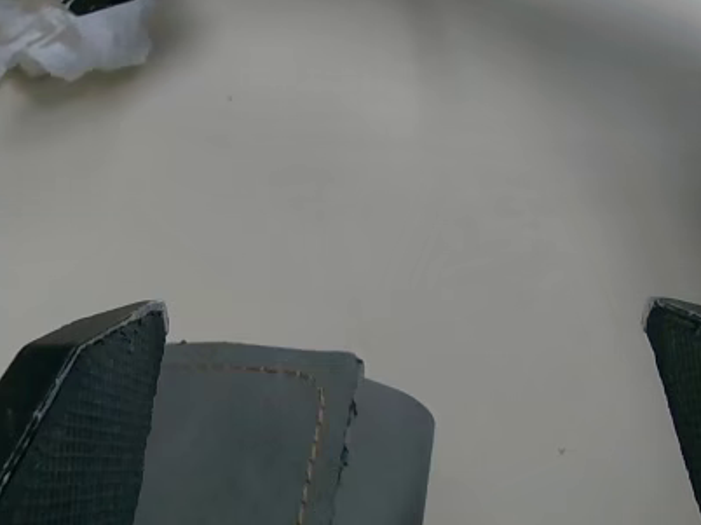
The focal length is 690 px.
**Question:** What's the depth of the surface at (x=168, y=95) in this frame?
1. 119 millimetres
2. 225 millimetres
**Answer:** 2

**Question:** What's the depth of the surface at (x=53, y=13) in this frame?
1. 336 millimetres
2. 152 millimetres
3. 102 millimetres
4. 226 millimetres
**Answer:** 4

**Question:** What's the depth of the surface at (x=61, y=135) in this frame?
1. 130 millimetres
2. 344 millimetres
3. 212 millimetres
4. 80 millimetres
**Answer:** 3

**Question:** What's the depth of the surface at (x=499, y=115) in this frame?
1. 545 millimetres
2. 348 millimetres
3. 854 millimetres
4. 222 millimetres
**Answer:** 4

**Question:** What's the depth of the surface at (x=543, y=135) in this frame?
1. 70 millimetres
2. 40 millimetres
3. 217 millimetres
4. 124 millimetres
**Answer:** 3

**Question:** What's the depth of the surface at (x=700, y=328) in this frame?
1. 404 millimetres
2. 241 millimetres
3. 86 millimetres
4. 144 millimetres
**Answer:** 3

